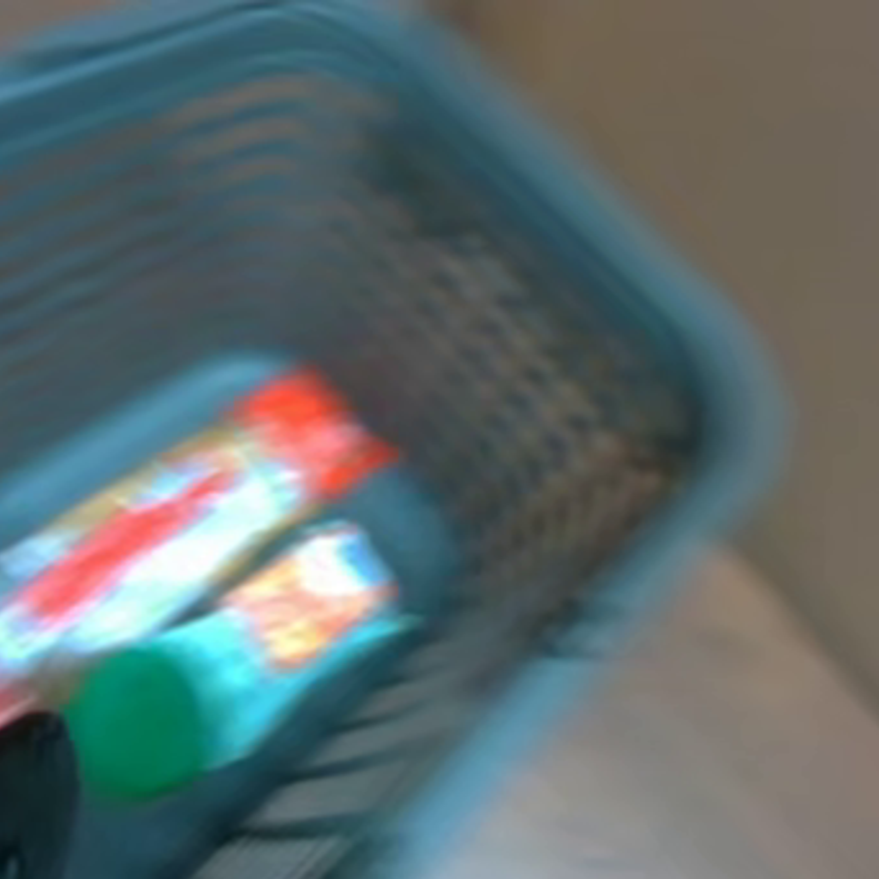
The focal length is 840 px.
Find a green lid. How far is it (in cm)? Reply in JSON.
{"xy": [140, 715], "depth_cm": 39.2}
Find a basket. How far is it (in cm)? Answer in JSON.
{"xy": [3, 258], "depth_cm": 36.4}
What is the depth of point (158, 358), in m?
0.50
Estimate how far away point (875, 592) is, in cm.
61.9
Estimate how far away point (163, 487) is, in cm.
47.3
